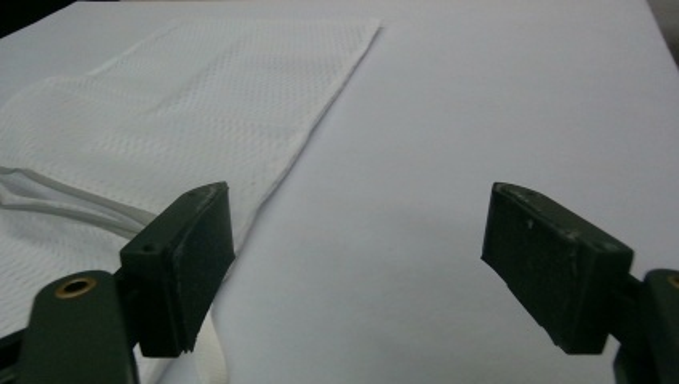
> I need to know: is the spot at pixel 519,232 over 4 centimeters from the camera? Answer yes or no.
yes
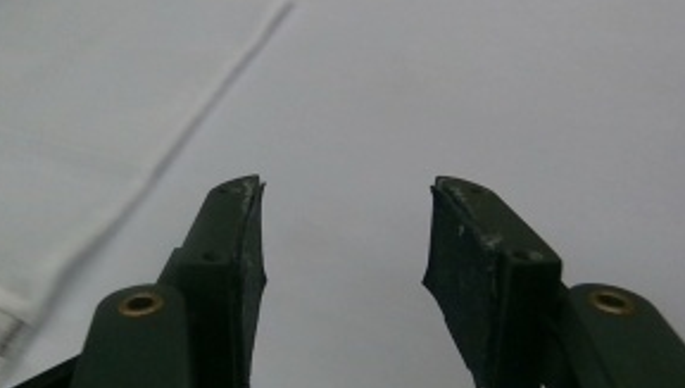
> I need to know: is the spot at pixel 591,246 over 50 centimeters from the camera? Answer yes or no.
no
